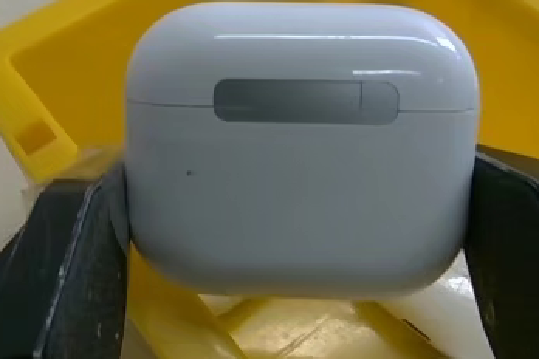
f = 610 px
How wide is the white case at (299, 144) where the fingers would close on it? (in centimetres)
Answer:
About 4.9 cm.
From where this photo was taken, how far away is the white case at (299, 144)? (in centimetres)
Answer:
Roughly 8.3 cm from the viewpoint.
